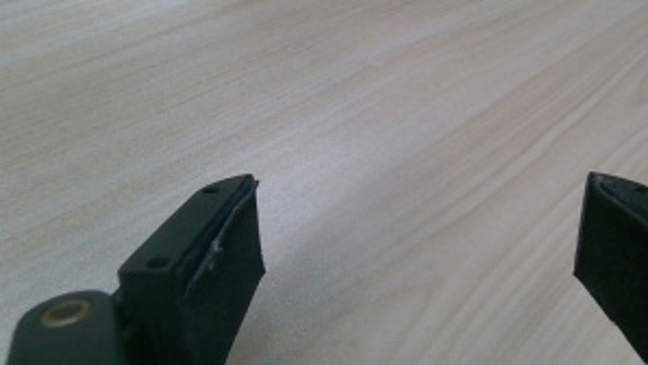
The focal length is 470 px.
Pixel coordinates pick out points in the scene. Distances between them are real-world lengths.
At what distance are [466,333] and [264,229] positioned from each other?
6.9 centimetres

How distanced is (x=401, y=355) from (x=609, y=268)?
6.7 cm

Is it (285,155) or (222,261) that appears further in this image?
(285,155)

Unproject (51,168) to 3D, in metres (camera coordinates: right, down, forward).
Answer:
(-0.075, -0.004, 0.140)

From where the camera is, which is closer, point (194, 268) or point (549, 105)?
point (194, 268)

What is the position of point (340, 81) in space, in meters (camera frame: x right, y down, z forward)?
(0.006, -0.037, 0.172)

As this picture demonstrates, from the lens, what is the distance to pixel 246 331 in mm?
130

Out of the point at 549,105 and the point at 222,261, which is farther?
the point at 549,105

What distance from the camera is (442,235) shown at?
6.00 inches

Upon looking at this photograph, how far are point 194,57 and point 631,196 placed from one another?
0.137 metres

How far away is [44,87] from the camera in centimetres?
14.9

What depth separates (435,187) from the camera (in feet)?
0.525

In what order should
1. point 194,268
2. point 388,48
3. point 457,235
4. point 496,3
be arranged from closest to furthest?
point 194,268 → point 457,235 → point 388,48 → point 496,3

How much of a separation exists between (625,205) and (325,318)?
0.084m

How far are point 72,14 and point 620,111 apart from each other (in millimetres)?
216

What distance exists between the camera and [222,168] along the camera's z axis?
14.9 cm

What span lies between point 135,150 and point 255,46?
5.6cm

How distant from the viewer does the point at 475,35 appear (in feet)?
0.644

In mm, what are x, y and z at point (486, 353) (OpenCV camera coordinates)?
(49, 51, 138)

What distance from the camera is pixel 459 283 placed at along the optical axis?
0.146 metres

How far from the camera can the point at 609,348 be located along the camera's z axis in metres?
0.145

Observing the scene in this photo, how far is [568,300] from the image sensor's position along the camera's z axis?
0.150 metres

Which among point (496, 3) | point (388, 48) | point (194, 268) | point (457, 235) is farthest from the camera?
point (496, 3)
